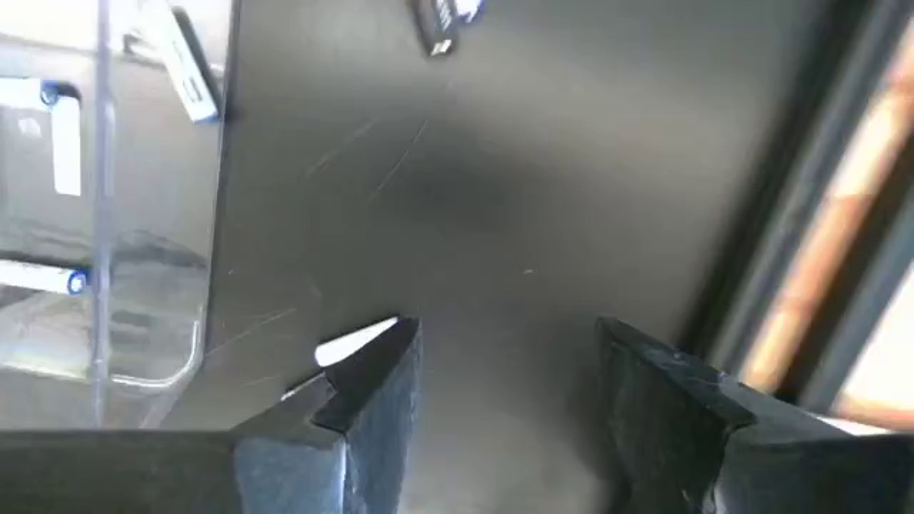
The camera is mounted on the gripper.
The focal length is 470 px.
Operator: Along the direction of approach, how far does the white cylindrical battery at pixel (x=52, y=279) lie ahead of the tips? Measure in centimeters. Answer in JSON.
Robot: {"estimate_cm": 9.1}
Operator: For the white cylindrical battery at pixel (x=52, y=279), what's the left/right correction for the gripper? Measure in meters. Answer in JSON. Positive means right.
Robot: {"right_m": -0.192}
